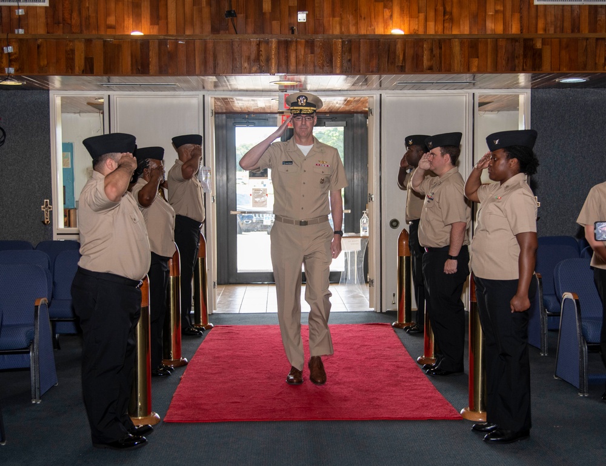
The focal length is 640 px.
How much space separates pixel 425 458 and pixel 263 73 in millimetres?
4201

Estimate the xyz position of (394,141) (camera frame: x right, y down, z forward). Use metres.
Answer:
(1.04, -1.03, 7.28)

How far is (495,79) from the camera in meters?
6.69

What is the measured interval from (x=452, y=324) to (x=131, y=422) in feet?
7.94

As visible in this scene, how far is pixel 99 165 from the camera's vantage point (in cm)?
329

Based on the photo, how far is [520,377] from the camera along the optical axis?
3.35 m

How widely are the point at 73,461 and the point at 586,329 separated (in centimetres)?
328

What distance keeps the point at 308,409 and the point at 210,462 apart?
91cm

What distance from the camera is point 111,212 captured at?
3.23 meters

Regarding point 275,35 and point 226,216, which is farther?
point 226,216

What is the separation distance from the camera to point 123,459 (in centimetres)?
324

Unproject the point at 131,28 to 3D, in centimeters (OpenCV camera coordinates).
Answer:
(-183, -217, 684)

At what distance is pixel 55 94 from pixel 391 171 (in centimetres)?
386

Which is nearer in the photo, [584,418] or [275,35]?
[584,418]

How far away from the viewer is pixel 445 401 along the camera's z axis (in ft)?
13.5

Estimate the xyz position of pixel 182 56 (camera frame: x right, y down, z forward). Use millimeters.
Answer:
(-1173, -1714, 6234)

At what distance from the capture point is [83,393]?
10.8 feet

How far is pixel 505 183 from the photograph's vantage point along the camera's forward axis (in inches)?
135

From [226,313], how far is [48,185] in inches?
97.1

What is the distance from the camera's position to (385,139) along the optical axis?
727cm

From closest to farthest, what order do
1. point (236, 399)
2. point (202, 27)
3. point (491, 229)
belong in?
point (491, 229)
point (236, 399)
point (202, 27)

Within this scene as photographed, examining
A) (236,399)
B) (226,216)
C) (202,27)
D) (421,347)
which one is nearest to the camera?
(236,399)

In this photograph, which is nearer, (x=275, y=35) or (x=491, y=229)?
(x=491, y=229)
